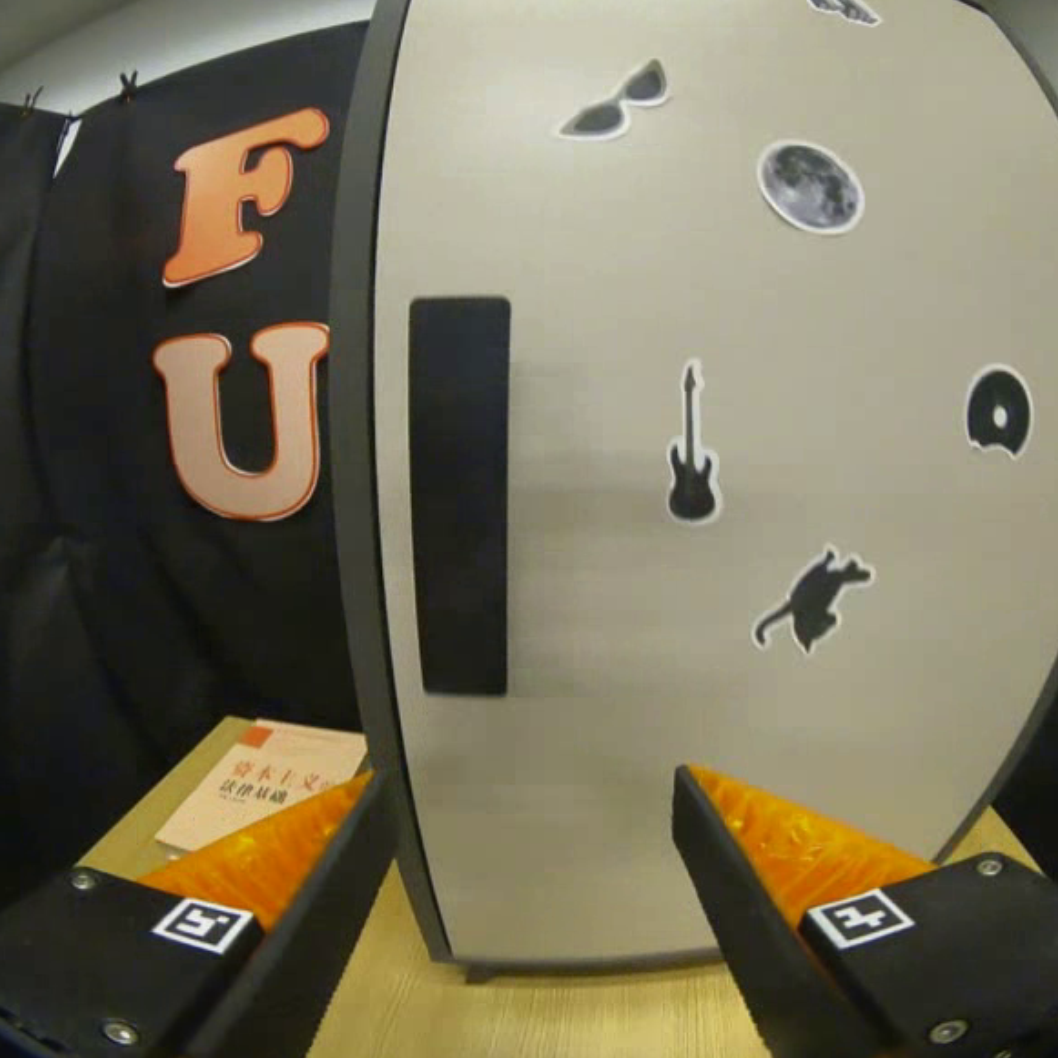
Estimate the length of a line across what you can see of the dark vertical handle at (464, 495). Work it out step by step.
Real size ~ 2.8 cm
Endpoints: (410, 495), (507, 496)
Size in the image = sqrt((507 - 410)**2 + (496 - 495)**2) = 97 px
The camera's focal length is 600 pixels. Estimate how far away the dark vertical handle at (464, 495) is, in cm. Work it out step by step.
Distance = focal length * real size / size in the image = 600 * 2.8 / 97 = 17.3 cm
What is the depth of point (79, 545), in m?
0.75
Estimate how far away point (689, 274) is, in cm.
14.9
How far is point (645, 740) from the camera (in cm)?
19.4
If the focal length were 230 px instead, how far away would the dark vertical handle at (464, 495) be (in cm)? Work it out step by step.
Distance = focal length * real size / size in the image = 230 * 2.8 / 97 = 6.6 cm
